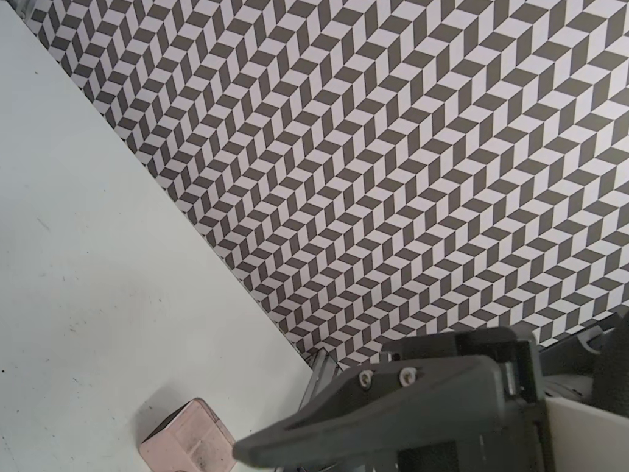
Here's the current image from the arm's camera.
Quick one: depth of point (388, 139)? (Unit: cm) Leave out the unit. 62.3
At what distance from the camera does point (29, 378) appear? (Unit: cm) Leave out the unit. 33.2
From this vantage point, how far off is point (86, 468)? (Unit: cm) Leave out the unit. 32.2
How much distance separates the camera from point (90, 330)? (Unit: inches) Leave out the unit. 15.9
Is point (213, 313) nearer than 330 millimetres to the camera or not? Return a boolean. false
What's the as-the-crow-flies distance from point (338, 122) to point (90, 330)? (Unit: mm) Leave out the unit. 428
